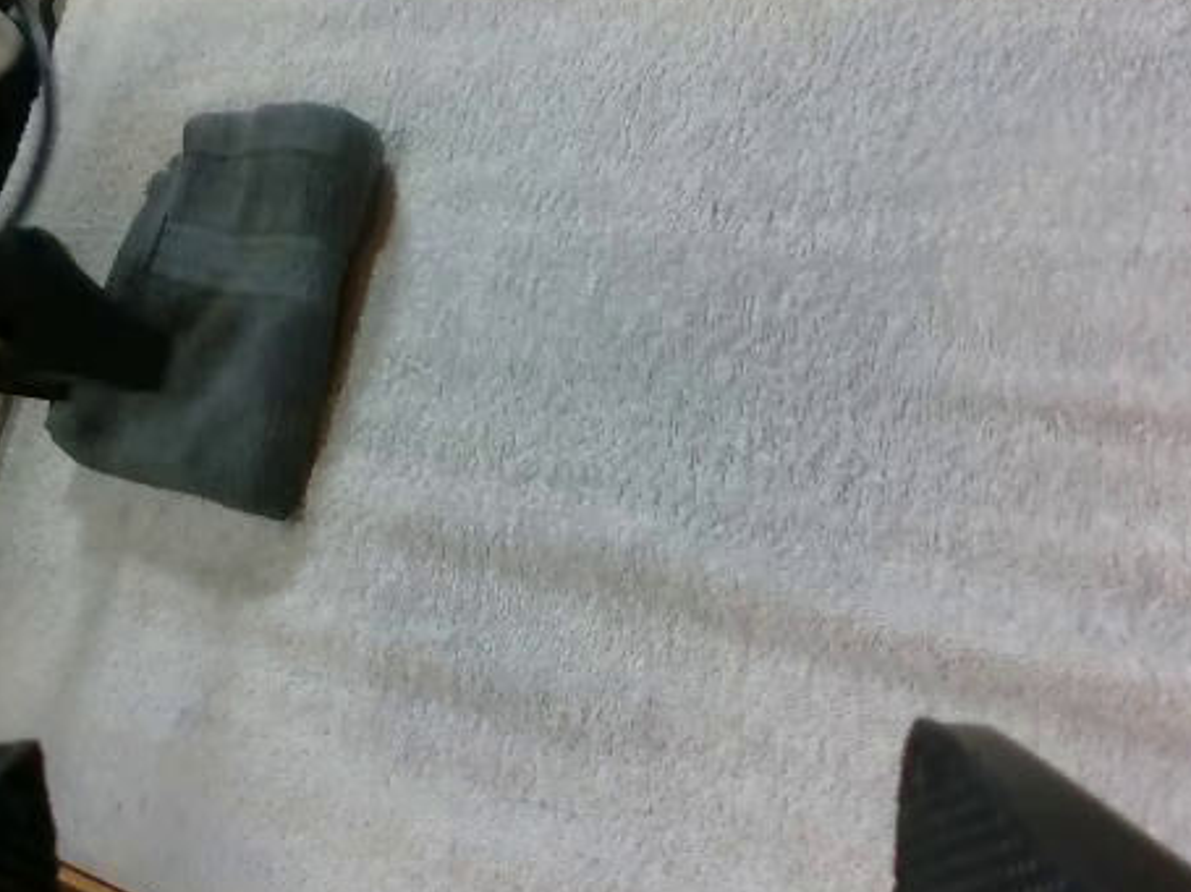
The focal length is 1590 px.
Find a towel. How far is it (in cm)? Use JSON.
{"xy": [244, 234], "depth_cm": 59.0}
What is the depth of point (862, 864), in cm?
40.9
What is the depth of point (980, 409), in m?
0.415
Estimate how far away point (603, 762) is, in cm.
47.0
